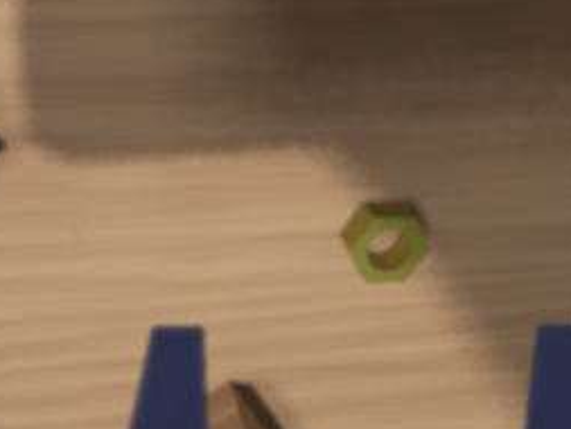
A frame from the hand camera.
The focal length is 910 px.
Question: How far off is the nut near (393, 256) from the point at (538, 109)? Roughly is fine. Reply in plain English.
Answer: Approximately 5 cm.

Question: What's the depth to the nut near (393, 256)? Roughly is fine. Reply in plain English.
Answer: Roughly 21 cm.

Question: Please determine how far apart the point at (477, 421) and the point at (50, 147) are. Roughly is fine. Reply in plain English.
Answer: Looks like 13 cm.

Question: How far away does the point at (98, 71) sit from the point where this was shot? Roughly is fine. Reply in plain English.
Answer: It's about 18 cm away.

